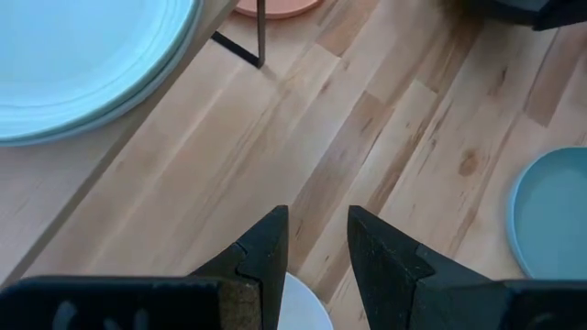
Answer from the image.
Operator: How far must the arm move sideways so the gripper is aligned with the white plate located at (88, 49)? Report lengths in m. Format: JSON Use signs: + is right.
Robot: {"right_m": -0.130}
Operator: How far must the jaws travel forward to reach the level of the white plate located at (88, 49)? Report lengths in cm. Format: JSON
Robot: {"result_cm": 8.7}
